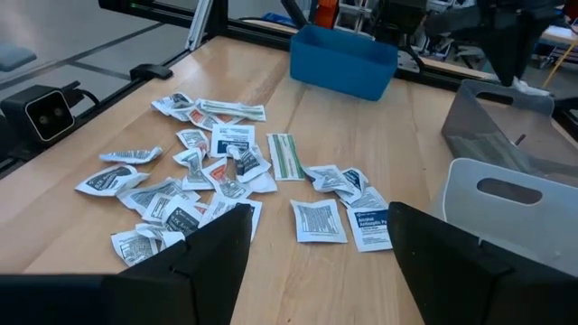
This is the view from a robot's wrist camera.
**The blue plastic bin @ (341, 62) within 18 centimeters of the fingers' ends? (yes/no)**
no

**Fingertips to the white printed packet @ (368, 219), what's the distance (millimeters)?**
203 millimeters

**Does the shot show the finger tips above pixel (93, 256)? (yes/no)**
yes

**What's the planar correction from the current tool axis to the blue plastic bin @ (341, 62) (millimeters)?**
right 73 millimeters / up 42 millimeters

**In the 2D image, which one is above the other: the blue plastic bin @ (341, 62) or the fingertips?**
the blue plastic bin @ (341, 62)

